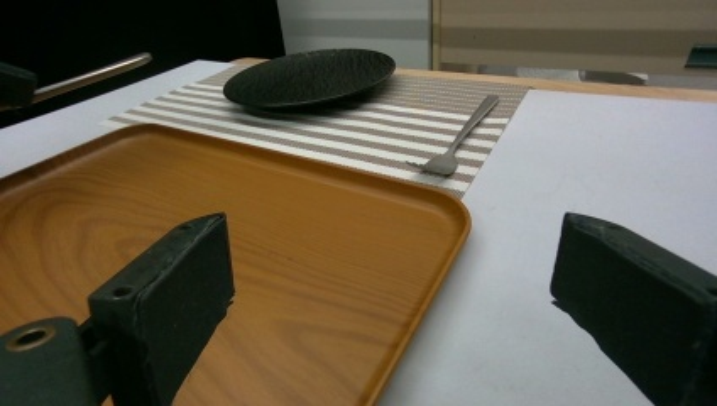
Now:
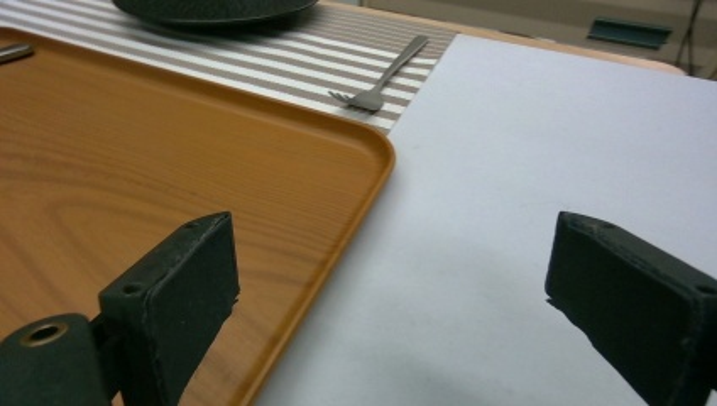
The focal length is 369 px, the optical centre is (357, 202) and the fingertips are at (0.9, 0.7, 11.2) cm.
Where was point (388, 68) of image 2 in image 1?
[460, 130]
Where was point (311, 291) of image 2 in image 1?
[396, 353]
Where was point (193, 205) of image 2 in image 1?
[290, 269]
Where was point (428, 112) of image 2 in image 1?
[503, 172]
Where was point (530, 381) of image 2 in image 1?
out of view
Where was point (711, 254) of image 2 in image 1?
out of view
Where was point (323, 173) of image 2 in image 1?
[403, 237]
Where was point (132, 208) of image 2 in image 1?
[241, 272]
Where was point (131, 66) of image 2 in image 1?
[238, 147]
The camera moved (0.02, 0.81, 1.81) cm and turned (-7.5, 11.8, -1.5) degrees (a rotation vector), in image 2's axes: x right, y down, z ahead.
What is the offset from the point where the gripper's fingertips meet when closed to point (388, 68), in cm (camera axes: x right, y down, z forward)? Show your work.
In image 1: (460, 130)
Lens distortion: small, but the parallax is too slight for a reliable depth
Estimated depth: about 31.3 cm
Right of the camera = (x - centre x) * depth / focal length = (388 - 357) * 31.3 / 369 = 2.6 cm
Down from the camera = (y - centre y) * depth / focal length = (68 - 202) * 31.3 / 369 = -11.4 cm
From the fingertips = (right, down, depth) - fingertips = (2.6, -11.4, 31.3) - (0.9, 0.7, 11.2) = (1.7, -12.1, 20.1) cm
Would closing now pinch that exact spot? no
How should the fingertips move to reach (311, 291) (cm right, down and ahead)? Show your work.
In image 1: (396, 353)
Lens distortion: small
Corrected for the turn = (396, 353) rotated by (7.5, -11.8, 1.5) degrees = (316, 299)
Parallax in y = 299 - 291 = 8 px, too small to triangulate
Estimated depth: about 13.5 cm
Right of the camera = (x - centre x) * depth / focal length = (311 - 357) * 13.5 / 369 = -1.7 cm
Down from the camera = (y - centre y) * depth / focal length = (291 - 202) * 13.5 / 369 = 3.3 cm
From the fingertips = (right, down, depth) - fingertips = (-1.7, 3.3, 13.5) - (0.9, 0.7, 11.2) = (-2.6, 2.6, 2.3) cm
Would closing now pinch that exact spot? no
